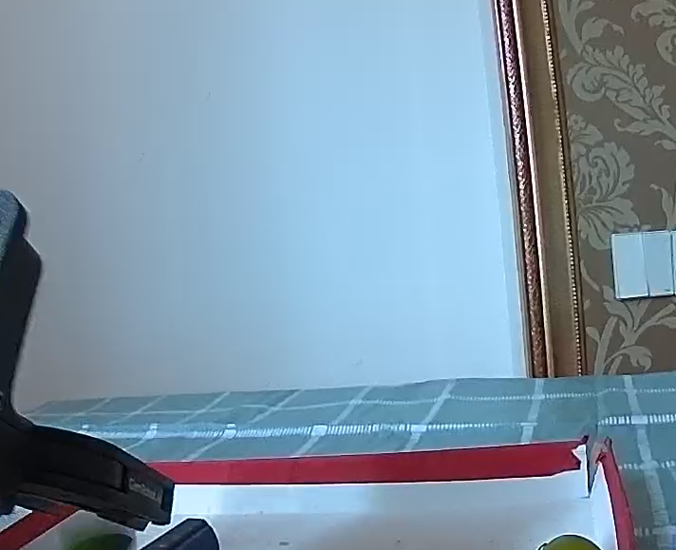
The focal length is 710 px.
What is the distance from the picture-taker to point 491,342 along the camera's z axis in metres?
1.001

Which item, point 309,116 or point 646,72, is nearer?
point 646,72

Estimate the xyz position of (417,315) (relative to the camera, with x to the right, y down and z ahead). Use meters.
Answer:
(0.113, 0.058, 1.008)

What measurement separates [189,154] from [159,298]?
8.46 inches

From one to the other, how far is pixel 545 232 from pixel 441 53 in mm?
309

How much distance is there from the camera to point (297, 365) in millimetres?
1022

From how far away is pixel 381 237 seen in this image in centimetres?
101.0

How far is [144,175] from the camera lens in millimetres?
1031

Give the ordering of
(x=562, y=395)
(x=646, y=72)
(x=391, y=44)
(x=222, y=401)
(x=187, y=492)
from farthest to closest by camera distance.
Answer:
1. (x=391, y=44)
2. (x=646, y=72)
3. (x=222, y=401)
4. (x=562, y=395)
5. (x=187, y=492)

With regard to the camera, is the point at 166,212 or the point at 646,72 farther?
the point at 166,212

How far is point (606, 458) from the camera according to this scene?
13.91 inches

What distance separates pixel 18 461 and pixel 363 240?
84.0 centimetres

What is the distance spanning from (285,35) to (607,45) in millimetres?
459

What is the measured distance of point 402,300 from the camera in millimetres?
1009

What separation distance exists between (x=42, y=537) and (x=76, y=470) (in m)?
0.201

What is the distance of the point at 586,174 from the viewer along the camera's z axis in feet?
2.961

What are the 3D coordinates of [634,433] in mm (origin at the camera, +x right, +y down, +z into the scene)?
(217, 115, 482)

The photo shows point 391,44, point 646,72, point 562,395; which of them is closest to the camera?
point 562,395

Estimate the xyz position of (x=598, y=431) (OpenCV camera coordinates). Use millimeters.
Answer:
(195, 117, 499)

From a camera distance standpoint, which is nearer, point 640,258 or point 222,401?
point 222,401

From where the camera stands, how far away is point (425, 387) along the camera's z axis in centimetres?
72.5

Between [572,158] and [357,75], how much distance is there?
1.076 ft

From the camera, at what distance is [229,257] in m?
1.026
